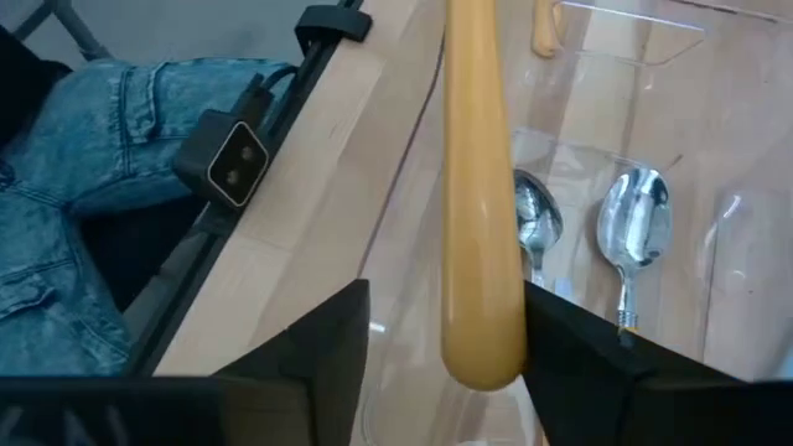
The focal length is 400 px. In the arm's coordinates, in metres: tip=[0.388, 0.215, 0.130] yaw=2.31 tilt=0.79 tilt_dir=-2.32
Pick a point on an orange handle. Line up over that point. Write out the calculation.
Orange handle: pixel (481, 212)
Going straight down, the gripper lands at: (438, 292)
Error right in the image ≈ 0.010 m
Error up in the image ≈ 0.012 m
Image right, in the arm's axes = (cos(yaw), sin(yaw)) = (cos(2.31), sin(2.31)) = (-0.674, 0.739)
Image up, in the arm's axes = (-sin(yaw), cos(yaw)) = (-0.739, -0.674)
Move = error right × image right + error up × image up = 0.010 × (-0.674, 0.739) + 0.012 × (-0.739, -0.674) = (-0.016, -0.001) m
Goal = tip + move = (0.388, 0.215) + (-0.016, -0.001) = (0.372, 0.214) m
Length of the move = √((-0.016)² + (-0.001)²) = 0.016 m
Lined up before moving (within 0.02 m)? 0.016 < 0.02, so yes
